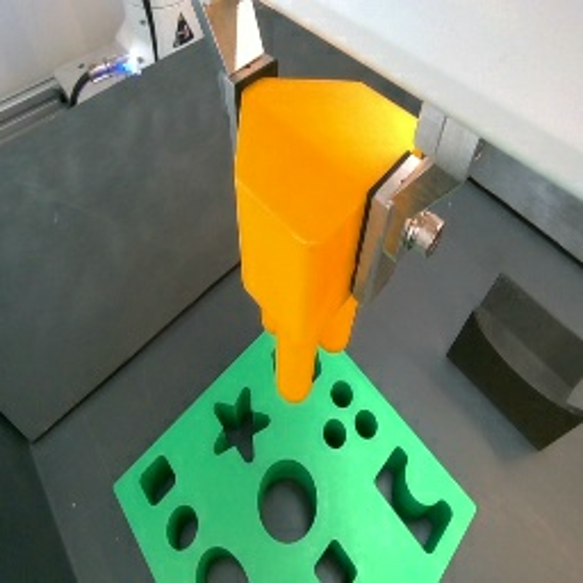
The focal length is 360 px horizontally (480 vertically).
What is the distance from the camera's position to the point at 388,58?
7.5 centimetres

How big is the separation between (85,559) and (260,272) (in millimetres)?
333

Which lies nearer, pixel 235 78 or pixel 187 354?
pixel 235 78

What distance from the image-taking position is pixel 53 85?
69.6cm

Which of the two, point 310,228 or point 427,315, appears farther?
point 427,315

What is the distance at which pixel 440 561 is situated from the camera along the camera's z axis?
292 millimetres

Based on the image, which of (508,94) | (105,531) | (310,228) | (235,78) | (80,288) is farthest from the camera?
(80,288)

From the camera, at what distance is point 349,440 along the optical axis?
33.6 centimetres

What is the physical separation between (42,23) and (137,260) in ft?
1.748

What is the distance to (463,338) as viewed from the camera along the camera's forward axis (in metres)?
0.398

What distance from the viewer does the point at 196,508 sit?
1.010 ft

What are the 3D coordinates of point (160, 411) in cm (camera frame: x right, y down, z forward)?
(-13.9, 9.8, 39.8)

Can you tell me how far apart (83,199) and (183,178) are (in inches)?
4.47

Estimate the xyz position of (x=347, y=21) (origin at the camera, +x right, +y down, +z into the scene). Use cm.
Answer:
(1.4, -4.5, 7.9)

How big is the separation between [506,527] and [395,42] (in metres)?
0.399

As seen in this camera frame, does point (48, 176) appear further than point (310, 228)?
Yes

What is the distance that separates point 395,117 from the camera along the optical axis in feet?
0.446

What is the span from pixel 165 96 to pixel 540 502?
1.715ft

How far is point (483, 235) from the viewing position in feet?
1.704

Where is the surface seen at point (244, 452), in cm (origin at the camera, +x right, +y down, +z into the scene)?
(-4.2, 12.5, 37.6)

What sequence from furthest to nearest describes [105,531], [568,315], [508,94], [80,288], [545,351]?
[568,315] → [545,351] → [80,288] → [105,531] → [508,94]

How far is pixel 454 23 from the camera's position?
0.064m

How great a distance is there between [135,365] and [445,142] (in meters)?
0.408
